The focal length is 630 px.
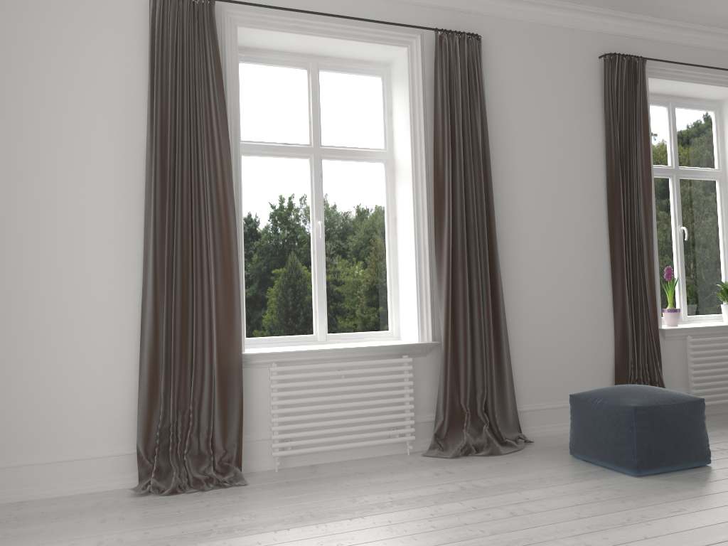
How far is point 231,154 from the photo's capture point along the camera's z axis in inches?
145

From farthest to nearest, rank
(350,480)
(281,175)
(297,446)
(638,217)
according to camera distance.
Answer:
(638,217), (281,175), (297,446), (350,480)

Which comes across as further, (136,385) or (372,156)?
(372,156)

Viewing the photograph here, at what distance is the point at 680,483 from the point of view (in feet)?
10.2

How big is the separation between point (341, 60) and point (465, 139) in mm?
1018

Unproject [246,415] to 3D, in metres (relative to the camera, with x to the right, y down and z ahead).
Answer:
(-0.67, 0.82, 3.61)

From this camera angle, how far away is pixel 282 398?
3691 millimetres

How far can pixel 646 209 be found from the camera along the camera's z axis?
463cm

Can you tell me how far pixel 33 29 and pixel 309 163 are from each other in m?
1.72

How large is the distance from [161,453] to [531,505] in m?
1.90

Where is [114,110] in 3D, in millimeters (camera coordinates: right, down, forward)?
(-1365, -890, 3455)

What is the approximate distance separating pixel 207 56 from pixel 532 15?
2.34 meters

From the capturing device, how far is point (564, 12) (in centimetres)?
454

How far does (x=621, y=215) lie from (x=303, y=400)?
2.65 m

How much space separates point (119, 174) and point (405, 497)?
2268 mm

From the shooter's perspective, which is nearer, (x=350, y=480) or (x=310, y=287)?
(x=350, y=480)

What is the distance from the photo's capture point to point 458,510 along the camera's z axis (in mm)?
2819

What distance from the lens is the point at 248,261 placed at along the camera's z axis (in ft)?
13.2

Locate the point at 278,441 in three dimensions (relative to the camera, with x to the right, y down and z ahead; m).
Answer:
(-0.49, 0.96, 3.58)

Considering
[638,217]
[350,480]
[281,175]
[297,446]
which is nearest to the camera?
[350,480]

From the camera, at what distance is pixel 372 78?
4404 mm

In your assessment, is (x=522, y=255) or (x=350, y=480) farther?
(x=522, y=255)

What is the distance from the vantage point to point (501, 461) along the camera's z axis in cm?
365
